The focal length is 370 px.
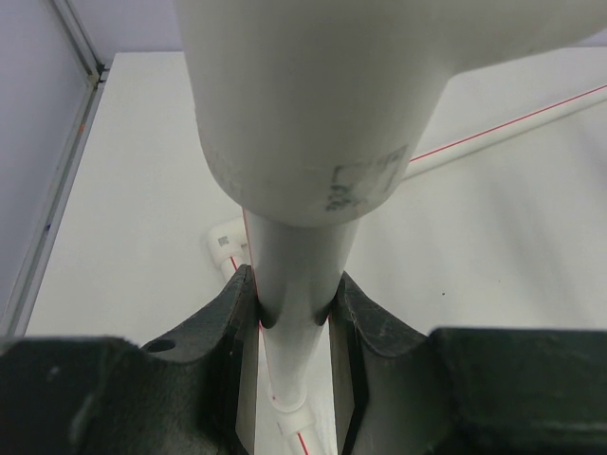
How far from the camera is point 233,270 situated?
419mm

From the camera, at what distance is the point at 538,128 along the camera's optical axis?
1.813 feet

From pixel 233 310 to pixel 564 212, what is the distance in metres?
0.521

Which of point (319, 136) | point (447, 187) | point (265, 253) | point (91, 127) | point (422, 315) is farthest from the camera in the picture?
point (91, 127)

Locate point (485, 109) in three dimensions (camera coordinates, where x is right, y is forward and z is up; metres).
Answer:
(0.279, 0.570, 0.186)

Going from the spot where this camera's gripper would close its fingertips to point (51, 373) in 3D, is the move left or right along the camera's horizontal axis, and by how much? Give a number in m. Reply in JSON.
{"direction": "left", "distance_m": 0.019}

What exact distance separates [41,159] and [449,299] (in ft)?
1.859

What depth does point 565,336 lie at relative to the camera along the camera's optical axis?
1.38 inches

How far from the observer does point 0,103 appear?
1.463 feet

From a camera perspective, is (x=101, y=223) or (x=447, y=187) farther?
(x=447, y=187)

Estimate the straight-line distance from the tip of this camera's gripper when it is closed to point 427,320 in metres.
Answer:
0.297

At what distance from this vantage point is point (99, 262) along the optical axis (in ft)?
1.403

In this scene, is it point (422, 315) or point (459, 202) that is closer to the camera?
point (422, 315)

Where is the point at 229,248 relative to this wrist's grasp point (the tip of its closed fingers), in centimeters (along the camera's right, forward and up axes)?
(-8.5, 28.5, -0.4)

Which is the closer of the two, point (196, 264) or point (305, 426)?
point (305, 426)

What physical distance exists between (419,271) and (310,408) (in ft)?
0.630

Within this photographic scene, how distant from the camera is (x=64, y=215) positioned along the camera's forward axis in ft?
1.502

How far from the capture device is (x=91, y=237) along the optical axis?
17.45 inches

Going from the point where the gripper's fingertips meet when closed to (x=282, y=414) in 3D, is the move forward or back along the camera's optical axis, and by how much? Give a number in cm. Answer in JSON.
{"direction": "forward", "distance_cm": 19.7}

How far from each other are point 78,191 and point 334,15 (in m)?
0.525

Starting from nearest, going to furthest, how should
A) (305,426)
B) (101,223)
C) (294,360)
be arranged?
(294,360), (305,426), (101,223)

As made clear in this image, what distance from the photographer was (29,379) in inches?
1.26

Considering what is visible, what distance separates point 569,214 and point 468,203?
0.131 meters

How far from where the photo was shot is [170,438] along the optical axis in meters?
0.048

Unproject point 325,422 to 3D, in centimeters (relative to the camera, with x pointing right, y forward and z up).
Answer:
(2.0, 34.9, -18.2)

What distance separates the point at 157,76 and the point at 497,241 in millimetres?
556

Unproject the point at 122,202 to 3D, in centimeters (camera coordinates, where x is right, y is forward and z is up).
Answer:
(-23.0, 46.9, 3.4)
